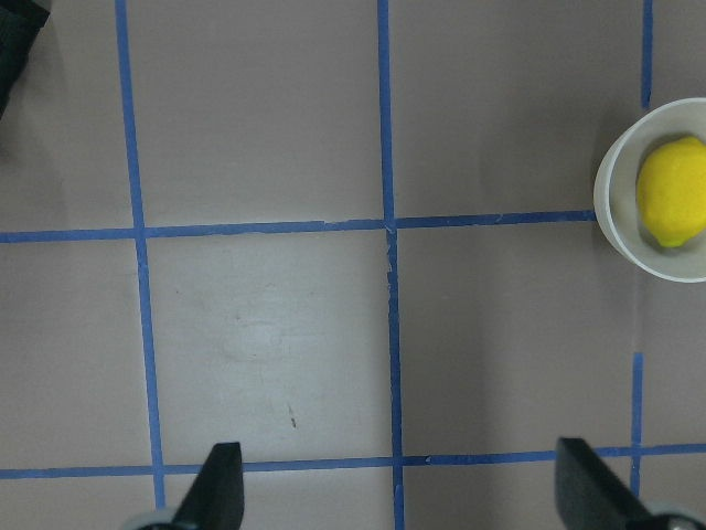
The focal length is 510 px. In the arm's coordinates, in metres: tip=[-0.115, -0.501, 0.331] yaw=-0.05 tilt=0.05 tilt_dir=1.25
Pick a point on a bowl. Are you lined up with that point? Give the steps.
Bowl: at (680, 118)
Where the gripper would land: (367, 304)
Offset right in the image: about 0.270 m
Offset up in the image: about 0.161 m
Image right, in the arm's axes = (cos(yaw), sin(yaw)) = (cos(-0.05), sin(-0.05)) = (0.999, -0.050)
Image up, in the arm's axes = (-sin(yaw), cos(yaw)) = (0.050, 0.999)
Move = offset right * image right + offset up * image up = 0.270 * (0.999, -0.050) + 0.161 * (0.050, 0.999) = (0.278, 0.147) m
New position = tip + move = (-0.115, -0.501) + (0.278, 0.147) = (0.163, -0.354) m
Length of the move = sqrt(0.278^2 + 0.147^2) = 0.314 m
Lined up (within 0.02 m)? 0.314 >= 0.02, so no
